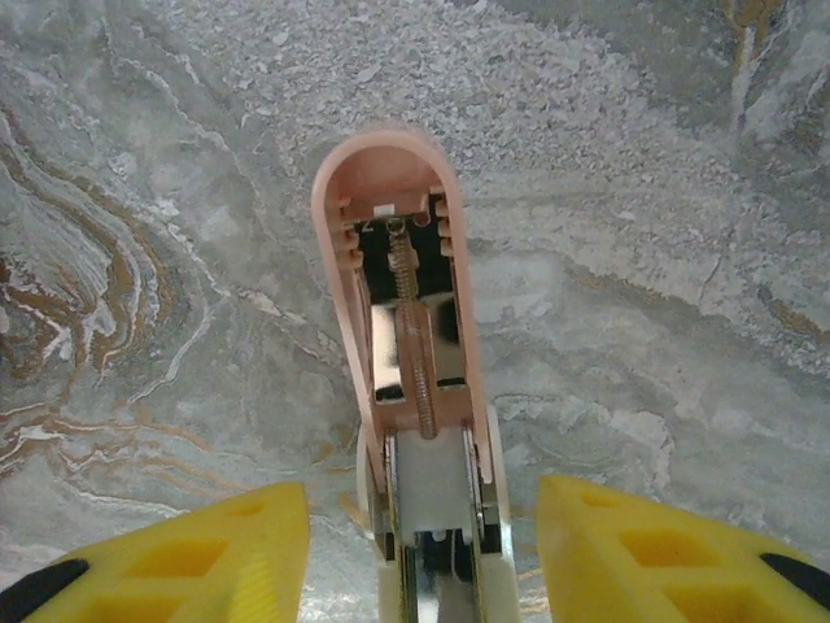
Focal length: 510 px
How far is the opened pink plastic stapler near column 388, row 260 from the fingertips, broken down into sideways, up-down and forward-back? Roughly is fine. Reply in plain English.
1 cm left, 4 cm up and 2 cm forward to reach the opened pink plastic stapler near column 388, row 260.
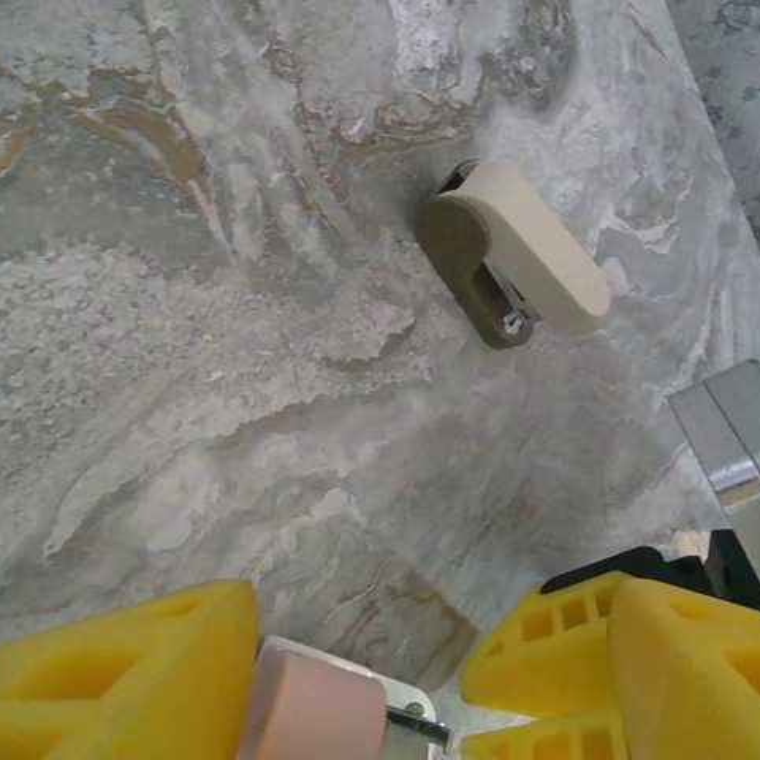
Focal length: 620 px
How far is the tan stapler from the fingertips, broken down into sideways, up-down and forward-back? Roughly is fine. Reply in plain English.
3 cm right, 2 cm up and 12 cm forward to reach the tan stapler.
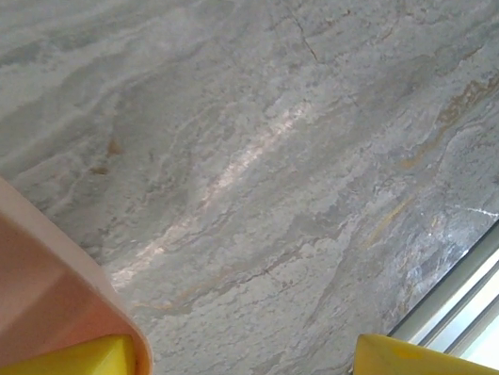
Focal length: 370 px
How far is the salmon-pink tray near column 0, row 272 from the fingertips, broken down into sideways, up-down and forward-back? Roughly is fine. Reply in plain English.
7 cm left, 1 cm up and 1 cm forward to reach the salmon-pink tray near column 0, row 272.
